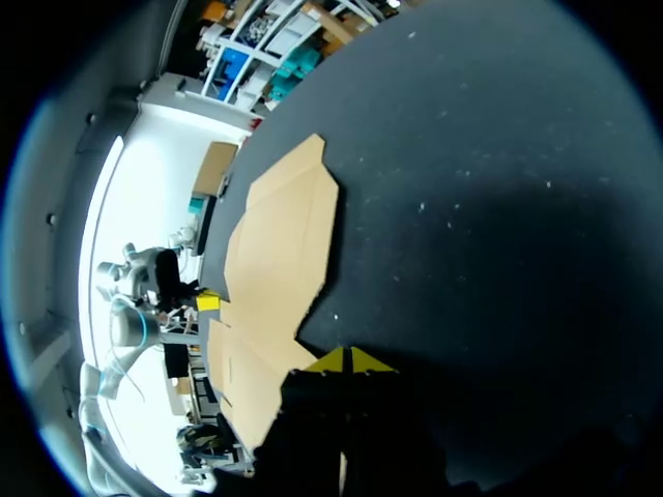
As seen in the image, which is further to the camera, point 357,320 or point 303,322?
point 303,322

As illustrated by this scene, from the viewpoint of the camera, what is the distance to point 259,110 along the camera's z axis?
2.520 metres

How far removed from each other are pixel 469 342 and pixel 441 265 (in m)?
0.033

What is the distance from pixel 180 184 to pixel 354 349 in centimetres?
343.7

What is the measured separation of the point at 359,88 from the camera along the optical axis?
0.149 metres

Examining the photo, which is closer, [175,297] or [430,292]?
[430,292]

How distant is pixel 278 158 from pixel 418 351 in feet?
0.892

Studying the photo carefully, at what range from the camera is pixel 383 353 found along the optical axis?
0.095 metres

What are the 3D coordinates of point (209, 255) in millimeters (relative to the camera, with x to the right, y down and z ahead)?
(-403, -32, 546)

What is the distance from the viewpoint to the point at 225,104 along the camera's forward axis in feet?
7.115

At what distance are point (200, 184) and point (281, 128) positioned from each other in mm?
1127

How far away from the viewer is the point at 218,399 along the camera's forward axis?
36.3cm

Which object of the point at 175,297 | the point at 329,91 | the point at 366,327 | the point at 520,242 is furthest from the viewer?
the point at 175,297

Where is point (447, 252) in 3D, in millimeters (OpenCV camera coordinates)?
(41, -6, 82)

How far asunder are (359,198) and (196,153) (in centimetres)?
355.9

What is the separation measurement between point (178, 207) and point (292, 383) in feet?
11.027

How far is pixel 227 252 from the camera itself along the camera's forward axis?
36.3cm

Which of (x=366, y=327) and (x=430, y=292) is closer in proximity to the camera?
(x=430, y=292)

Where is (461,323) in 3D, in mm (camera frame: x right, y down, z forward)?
(43, 22, 72)

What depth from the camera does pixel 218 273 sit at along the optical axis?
402 mm

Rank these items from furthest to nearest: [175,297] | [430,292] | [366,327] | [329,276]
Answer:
[175,297] → [329,276] → [366,327] → [430,292]

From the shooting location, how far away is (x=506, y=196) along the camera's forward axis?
2.55 inches

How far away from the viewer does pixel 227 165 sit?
1.073m
